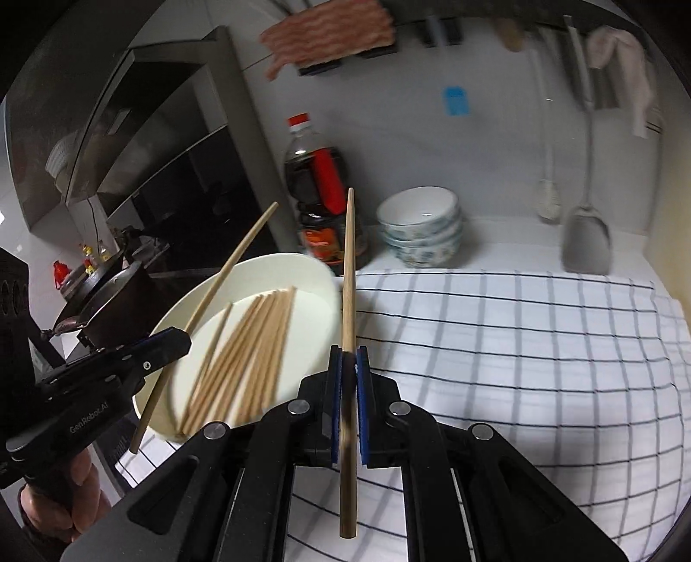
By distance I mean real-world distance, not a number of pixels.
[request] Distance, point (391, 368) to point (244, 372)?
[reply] around 16.9 cm
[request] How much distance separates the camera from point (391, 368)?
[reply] around 27.1 cm
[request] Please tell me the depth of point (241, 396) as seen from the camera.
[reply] around 25.9 cm
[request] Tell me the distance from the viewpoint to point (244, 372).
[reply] around 28.5 cm
